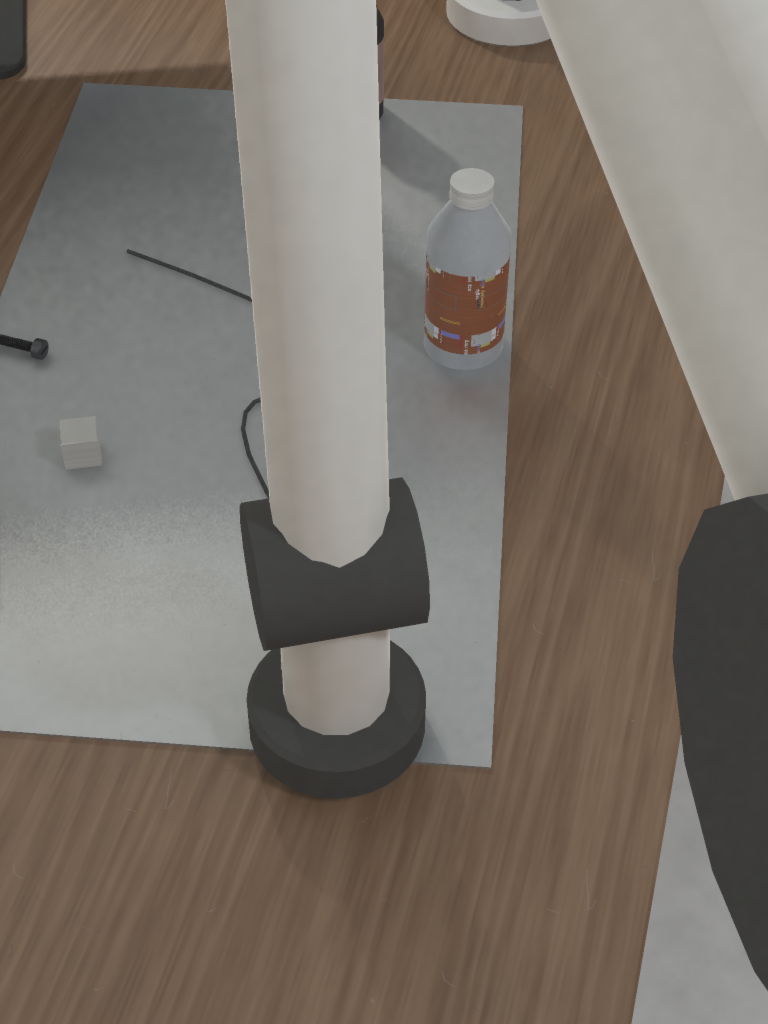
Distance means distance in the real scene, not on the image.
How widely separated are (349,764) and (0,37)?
2.873 ft

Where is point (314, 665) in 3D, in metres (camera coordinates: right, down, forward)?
(-0.038, 0.083, 0.869)

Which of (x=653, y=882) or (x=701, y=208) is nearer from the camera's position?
(x=701, y=208)

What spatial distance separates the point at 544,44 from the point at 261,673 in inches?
31.08

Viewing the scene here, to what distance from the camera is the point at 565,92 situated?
143.3 centimetres

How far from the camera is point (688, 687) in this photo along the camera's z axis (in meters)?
0.255

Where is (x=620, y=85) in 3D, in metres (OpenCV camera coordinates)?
(0.039, -0.071, 0.268)

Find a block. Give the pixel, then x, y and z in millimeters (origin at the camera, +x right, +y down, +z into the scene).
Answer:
(80, 442), at (-206, -47, 1088)

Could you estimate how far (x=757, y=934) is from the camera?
0.795 feet

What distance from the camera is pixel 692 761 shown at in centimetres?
25.9

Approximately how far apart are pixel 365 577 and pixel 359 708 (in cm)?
11.5

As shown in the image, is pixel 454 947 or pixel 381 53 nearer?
pixel 454 947

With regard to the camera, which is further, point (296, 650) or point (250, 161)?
point (296, 650)

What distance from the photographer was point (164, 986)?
0.848 meters

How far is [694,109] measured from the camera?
0.832 ft

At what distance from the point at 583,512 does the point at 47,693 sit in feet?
1.221

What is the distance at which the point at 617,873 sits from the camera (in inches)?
35.27

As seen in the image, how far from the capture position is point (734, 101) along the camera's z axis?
249 mm
